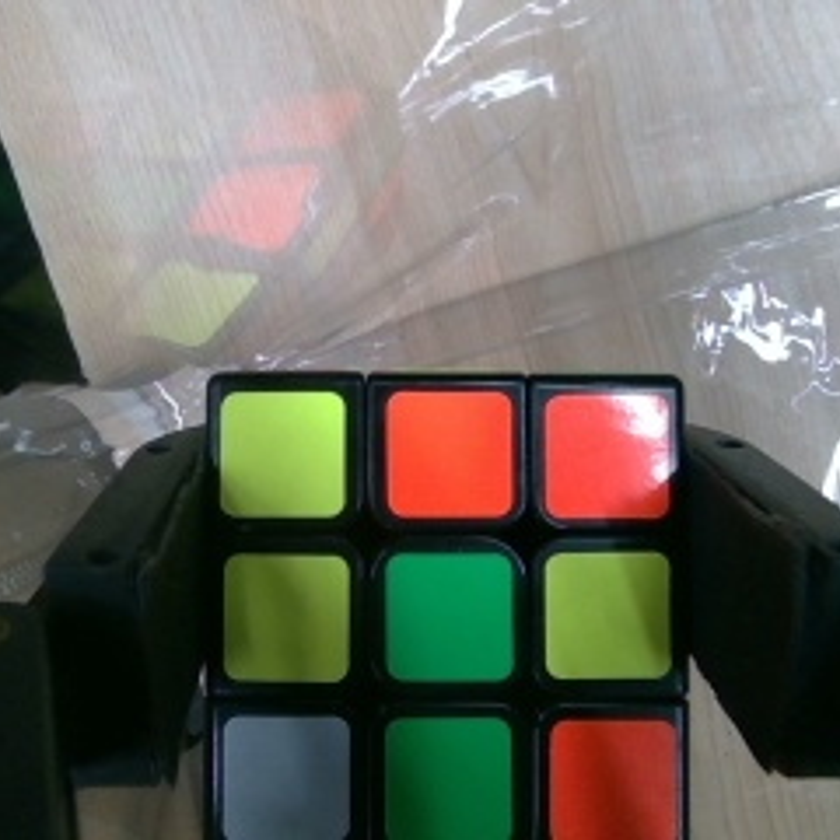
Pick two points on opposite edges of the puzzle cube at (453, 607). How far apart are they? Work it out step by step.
True size ≈ 5.4 cm
Endpoints: (211, 607), (680, 607)
Size in the image = 680 - 211 = 469 px
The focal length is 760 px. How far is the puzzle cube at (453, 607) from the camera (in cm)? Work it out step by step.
Depth = focal length * true size / size in the image = 760 * 5.4 / 469 = 8.8 cm
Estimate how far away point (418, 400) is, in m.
0.091
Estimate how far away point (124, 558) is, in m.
0.068
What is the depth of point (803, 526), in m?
0.072
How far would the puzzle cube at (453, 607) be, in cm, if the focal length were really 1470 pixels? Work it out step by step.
Depth = focal length * true size / size in the image = 1470 * 5.4 / 469 = 16.9 cm
